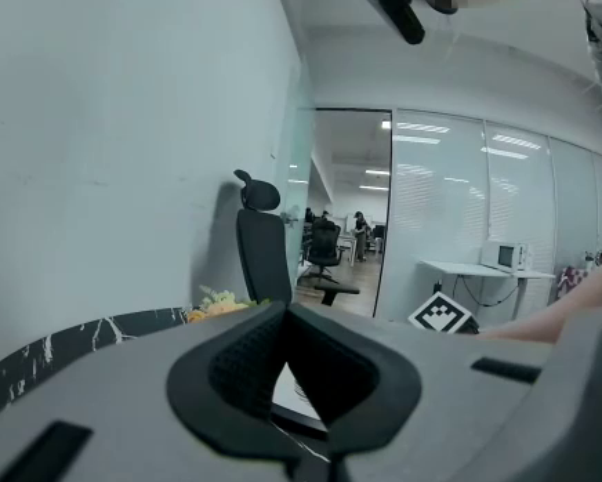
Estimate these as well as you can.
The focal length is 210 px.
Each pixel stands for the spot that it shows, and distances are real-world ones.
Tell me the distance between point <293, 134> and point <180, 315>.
1368 millimetres
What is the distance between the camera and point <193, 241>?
724 millimetres
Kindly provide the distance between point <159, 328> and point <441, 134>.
2698 millimetres
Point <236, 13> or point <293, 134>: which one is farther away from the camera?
point <293, 134>
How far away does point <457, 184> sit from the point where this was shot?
1885 millimetres
